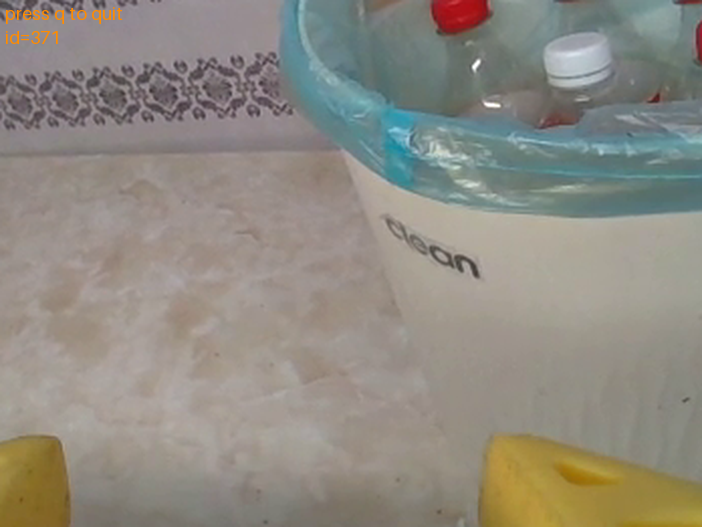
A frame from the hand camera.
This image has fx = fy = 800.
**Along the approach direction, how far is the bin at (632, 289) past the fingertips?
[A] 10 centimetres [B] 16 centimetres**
B

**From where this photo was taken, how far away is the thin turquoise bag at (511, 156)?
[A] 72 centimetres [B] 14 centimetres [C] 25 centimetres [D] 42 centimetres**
C

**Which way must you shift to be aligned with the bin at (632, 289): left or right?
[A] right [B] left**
A

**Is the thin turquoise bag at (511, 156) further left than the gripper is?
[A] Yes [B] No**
B

